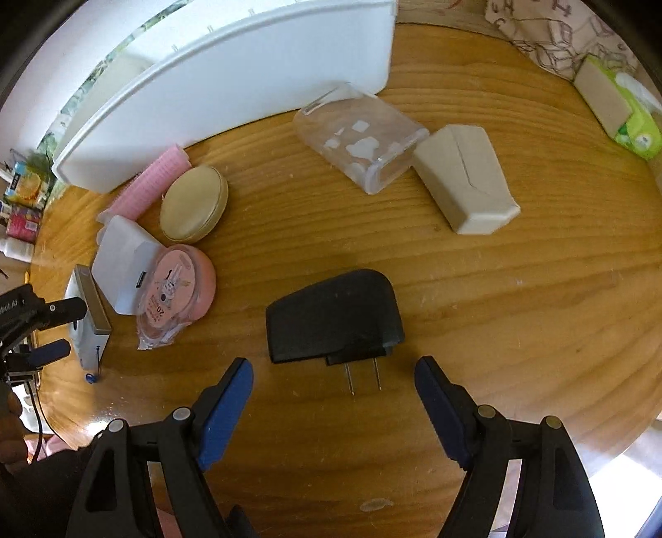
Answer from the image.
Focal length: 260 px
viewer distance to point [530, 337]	4.4 inches
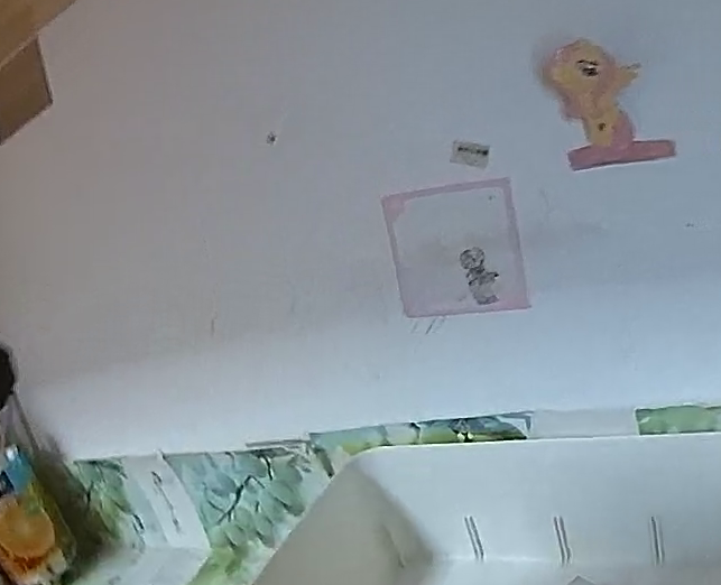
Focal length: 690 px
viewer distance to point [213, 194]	16.6 inches
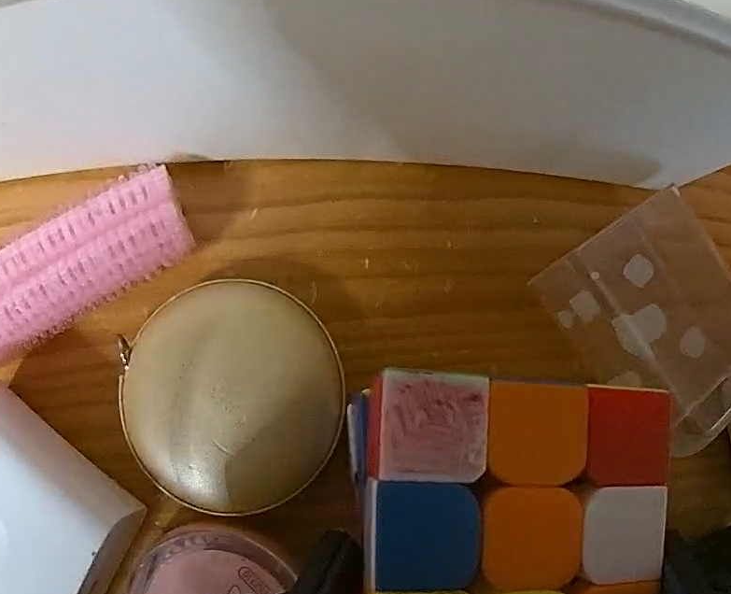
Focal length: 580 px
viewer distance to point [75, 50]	3.6 inches
